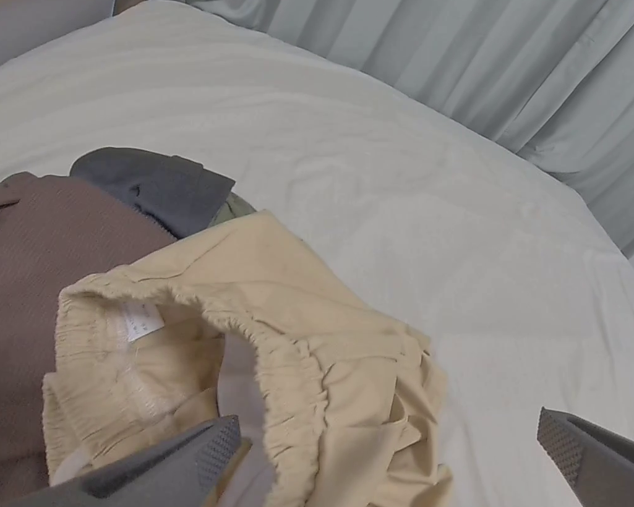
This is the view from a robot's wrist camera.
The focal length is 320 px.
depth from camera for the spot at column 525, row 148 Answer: Estimated at 1164 mm.
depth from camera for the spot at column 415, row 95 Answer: Estimated at 1057 mm.
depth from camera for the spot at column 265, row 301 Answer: Estimated at 170 mm.
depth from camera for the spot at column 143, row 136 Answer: Estimated at 366 mm.
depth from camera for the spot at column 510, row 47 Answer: Estimated at 892 mm.
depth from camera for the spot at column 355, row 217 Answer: Estimated at 412 mm.
